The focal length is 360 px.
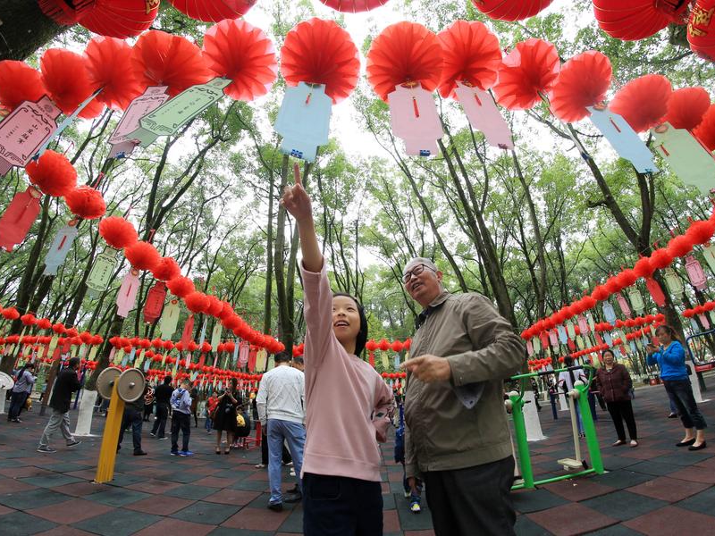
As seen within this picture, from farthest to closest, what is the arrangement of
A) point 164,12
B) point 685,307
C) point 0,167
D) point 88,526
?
point 685,307 > point 164,12 > point 88,526 > point 0,167

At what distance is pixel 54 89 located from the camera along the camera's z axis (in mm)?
2868

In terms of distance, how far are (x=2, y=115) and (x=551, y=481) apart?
245 inches

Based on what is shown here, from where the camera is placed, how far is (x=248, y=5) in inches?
99.0

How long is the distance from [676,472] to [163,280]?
728 cm

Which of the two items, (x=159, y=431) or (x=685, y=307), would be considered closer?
(x=159, y=431)

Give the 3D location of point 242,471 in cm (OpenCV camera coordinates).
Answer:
(-202, 359, 641)

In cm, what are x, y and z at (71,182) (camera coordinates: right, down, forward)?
(-271, -81, 350)

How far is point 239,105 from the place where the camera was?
39.8ft

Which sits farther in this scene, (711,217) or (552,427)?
(552,427)

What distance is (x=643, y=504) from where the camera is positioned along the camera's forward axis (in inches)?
127

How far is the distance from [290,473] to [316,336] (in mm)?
6018

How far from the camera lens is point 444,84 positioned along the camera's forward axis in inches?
125

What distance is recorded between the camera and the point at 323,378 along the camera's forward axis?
1.58 m

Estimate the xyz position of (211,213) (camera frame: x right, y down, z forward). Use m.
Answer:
(-7.78, -2.93, 19.45)

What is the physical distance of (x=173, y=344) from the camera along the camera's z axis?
46.7 ft

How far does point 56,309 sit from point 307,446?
79.6 ft

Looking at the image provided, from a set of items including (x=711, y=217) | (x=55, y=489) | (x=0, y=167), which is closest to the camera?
(x=0, y=167)

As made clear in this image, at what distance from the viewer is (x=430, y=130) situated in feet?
9.55

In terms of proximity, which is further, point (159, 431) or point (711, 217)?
point (159, 431)

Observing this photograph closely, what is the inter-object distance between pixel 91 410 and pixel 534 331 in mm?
13297

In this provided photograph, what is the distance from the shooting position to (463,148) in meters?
12.2

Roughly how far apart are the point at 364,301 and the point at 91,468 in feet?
73.5
